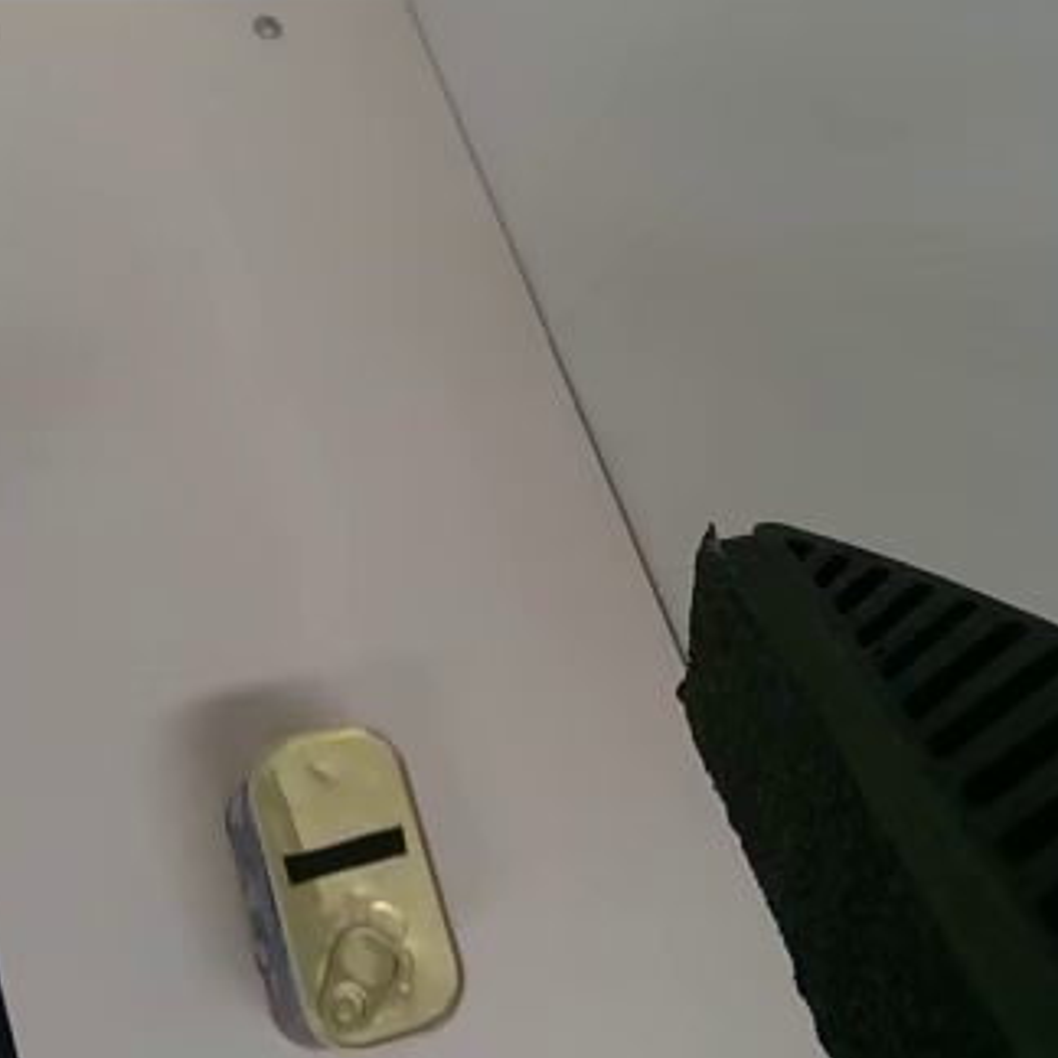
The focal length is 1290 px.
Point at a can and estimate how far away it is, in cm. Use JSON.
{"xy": [357, 958], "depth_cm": 40.8}
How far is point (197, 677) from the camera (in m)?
0.481
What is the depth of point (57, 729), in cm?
45.6
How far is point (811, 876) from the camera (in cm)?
8.9
